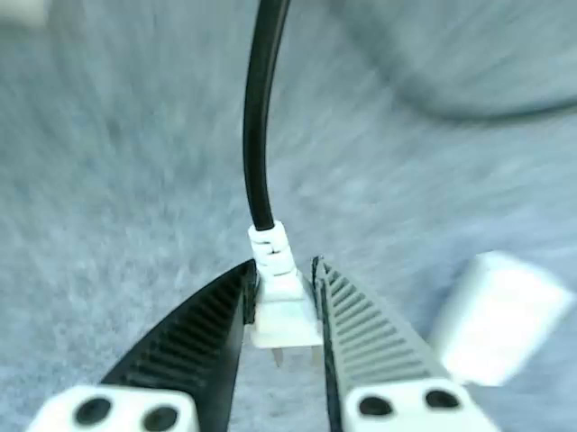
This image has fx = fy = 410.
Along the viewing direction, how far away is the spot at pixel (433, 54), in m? The camera is separated from the spot at pixel (433, 54) by 0.142 metres.
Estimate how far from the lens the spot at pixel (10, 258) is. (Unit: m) The distance between the lens and the spot at pixel (10, 258) is 0.176 metres.
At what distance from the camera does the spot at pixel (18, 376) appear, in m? Seen from the camera, the spot at pixel (18, 376) lies at a depth of 0.195 metres.
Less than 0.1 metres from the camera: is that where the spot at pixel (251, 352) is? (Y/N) N
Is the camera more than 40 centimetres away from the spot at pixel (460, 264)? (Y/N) N
